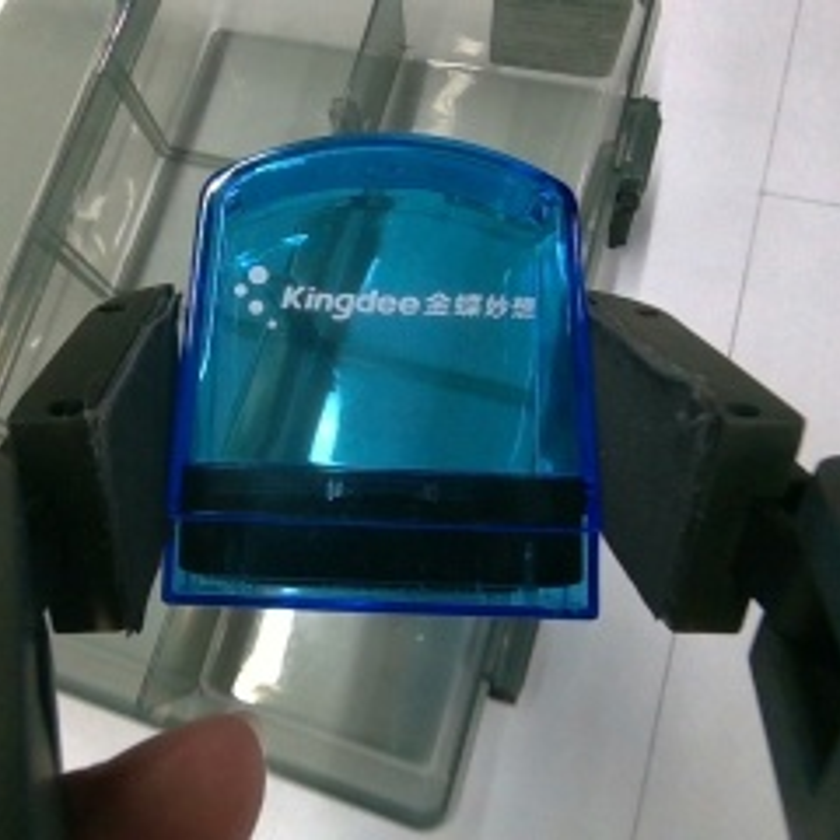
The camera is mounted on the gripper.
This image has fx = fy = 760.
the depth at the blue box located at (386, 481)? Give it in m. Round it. It's roughly 0.09m from the lens.
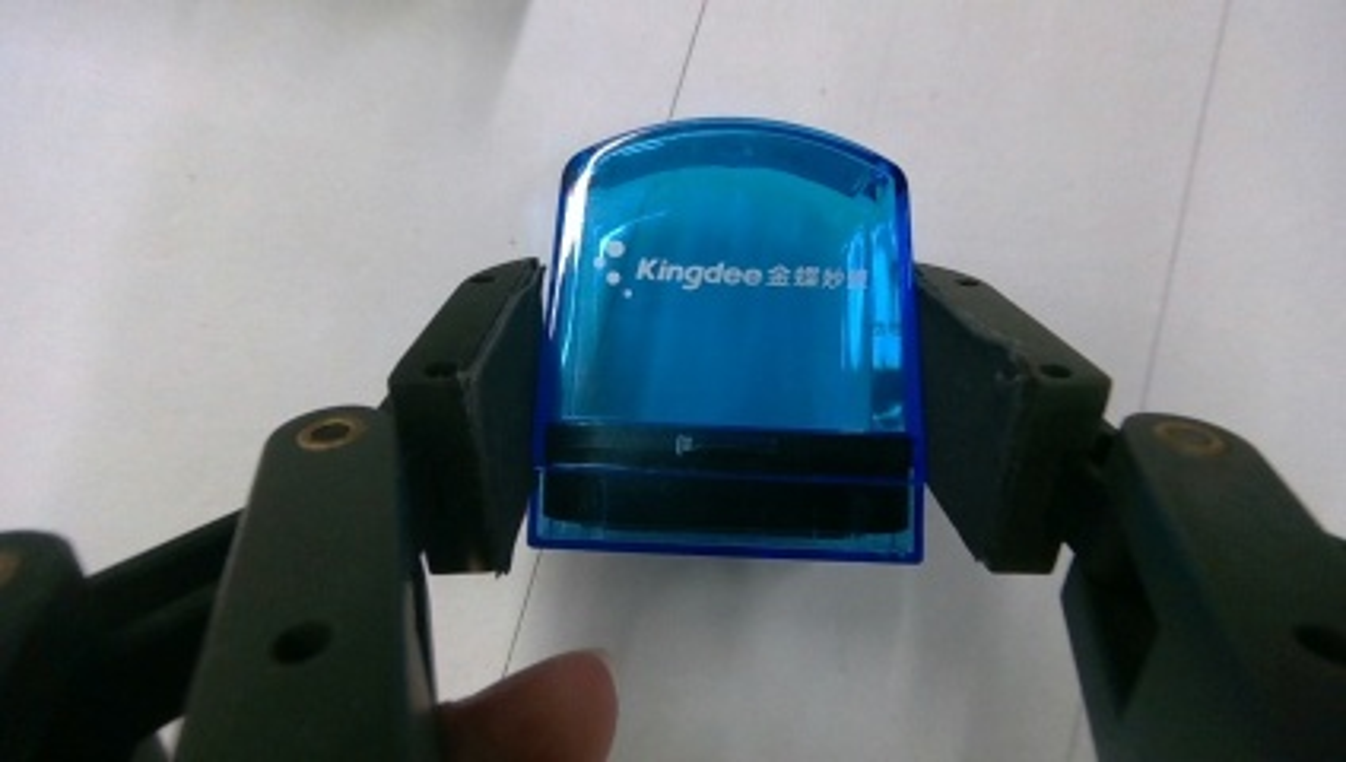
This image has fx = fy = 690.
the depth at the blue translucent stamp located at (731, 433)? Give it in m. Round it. It's roughly 0.09m from the lens.
